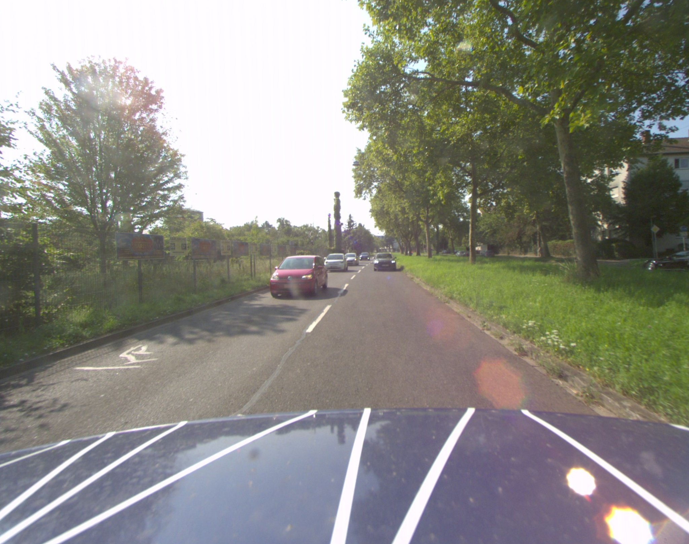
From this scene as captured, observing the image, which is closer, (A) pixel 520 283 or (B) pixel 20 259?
(B) pixel 20 259

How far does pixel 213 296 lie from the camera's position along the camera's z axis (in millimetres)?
11211

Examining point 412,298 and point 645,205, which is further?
point 645,205

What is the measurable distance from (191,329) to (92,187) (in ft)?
44.3

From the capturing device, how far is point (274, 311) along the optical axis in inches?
362

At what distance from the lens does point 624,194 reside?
3480 cm

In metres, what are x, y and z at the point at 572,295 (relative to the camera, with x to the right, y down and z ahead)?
(5.89, 0.61, 7.47)

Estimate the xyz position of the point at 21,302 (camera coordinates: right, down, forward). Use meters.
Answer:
(-6.52, 0.60, 6.83)

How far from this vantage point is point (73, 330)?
250 inches

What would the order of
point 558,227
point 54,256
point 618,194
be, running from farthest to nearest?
point 558,227 > point 618,194 > point 54,256

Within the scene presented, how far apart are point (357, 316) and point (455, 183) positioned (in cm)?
1795

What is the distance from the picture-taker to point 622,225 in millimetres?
33860

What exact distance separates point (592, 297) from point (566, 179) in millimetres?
3767

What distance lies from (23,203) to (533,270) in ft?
56.5

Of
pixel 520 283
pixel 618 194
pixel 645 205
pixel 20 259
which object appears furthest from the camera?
pixel 618 194

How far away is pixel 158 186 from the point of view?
15894 mm

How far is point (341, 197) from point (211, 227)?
19655mm

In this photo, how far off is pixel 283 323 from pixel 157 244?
4.76m

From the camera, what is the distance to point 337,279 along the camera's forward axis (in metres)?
18.8

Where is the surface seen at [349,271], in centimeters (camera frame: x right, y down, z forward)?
(53, -8, 2616)

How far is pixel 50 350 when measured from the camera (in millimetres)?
5483

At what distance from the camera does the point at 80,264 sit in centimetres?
704
